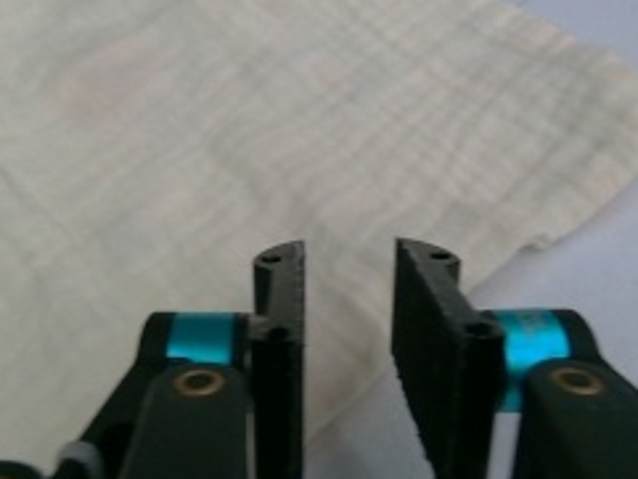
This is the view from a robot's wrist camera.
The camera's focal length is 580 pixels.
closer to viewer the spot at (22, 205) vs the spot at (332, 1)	the spot at (22, 205)
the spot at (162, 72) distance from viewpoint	18.4 cm
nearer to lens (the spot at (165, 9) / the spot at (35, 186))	the spot at (35, 186)
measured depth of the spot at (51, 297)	14.2 cm
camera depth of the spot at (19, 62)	19.3 cm
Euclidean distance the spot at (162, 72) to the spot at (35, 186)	5.4 cm
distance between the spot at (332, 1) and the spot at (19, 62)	10.8 cm
